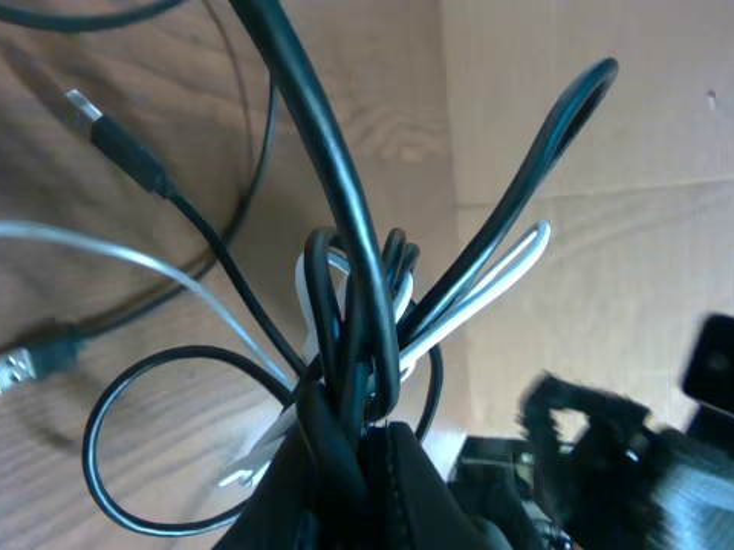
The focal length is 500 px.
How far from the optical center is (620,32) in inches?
28.26

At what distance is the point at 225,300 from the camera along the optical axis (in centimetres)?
29.0

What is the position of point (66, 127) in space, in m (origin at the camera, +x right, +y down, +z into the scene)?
(-0.125, -0.061, 0.201)

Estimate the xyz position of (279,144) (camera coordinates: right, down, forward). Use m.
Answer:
(-0.063, -0.093, 0.350)

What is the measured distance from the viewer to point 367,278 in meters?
0.083

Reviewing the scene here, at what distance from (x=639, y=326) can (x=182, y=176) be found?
73.3 centimetres

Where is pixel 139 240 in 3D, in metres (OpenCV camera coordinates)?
(-0.109, -0.016, 0.233)

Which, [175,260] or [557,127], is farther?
[175,260]

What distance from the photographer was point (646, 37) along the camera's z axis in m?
0.707

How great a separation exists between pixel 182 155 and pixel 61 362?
0.122m

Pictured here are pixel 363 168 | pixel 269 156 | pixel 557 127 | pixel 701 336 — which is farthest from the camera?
pixel 363 168

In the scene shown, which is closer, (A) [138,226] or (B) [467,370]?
(A) [138,226]

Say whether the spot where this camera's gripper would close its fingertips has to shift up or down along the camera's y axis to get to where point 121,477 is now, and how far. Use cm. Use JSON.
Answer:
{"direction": "down", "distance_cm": 5.7}

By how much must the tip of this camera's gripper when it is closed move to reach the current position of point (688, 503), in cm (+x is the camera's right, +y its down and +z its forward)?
(10.7, 4.0, 6.6)

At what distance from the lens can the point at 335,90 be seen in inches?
17.29

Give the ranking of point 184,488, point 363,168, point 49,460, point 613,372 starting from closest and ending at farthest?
1. point 49,460
2. point 184,488
3. point 363,168
4. point 613,372

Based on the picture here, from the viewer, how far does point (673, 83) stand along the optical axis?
2.307 ft

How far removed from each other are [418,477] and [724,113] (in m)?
0.819

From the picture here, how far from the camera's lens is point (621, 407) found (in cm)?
21.1

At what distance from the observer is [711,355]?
0.739 feet

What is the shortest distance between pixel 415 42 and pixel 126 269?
57.7cm

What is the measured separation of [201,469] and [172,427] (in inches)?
1.38

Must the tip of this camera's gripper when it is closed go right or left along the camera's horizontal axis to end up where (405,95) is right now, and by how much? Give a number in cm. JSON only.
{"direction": "right", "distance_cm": 5.2}

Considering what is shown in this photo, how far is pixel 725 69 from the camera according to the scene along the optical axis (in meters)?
0.678

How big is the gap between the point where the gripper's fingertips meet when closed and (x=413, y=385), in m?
0.506

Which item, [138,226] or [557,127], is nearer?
[557,127]

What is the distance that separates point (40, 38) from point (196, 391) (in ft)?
0.579
